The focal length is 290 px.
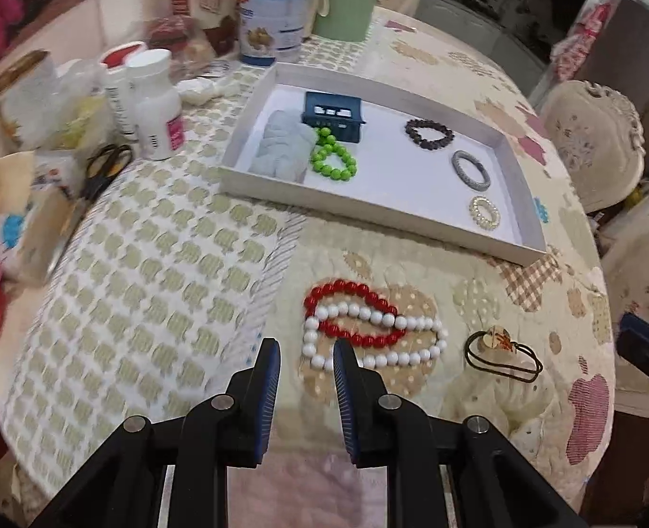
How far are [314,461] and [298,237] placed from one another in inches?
6.74

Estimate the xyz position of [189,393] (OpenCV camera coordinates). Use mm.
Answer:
(-91, 88, 169)

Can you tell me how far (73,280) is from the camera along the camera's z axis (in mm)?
179

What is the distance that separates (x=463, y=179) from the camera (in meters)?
0.307

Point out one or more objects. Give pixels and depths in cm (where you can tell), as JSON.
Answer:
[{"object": "brown hair tie", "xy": [502, 351]}, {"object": "blue clip", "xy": [332, 115], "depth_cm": 27.4}, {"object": "white bead strand", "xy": [392, 359]}, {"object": "quilted tablecloth", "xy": [174, 285], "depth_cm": 19.9}, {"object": "green bead bracelet", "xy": [333, 161]}, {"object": "red bead strand", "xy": [362, 340]}]

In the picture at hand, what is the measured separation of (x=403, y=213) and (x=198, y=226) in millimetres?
168

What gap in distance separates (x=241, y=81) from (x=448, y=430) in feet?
1.383

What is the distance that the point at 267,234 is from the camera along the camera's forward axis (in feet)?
0.767

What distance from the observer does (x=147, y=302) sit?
18.9 cm

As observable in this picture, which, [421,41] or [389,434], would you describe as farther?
[421,41]

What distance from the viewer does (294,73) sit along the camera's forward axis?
0.321 metres

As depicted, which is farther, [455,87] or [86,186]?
[455,87]

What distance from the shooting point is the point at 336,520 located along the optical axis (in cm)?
14.7

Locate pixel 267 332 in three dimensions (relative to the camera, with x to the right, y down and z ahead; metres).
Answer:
(-0.040, 0.048, 0.200)

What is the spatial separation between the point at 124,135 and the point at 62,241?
0.137m

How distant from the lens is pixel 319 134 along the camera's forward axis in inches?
10.79

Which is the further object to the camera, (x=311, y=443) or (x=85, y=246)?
(x=85, y=246)

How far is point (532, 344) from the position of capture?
0.237 m
